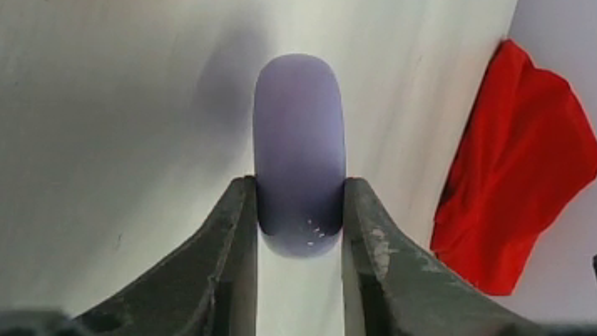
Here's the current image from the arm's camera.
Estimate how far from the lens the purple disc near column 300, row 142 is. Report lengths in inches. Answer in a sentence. The camera sees the purple disc near column 300, row 142 at a depth of 5.3in.
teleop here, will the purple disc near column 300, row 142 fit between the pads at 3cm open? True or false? True
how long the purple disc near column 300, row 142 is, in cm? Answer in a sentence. At its longest, the purple disc near column 300, row 142 measures roughly 4.4cm.
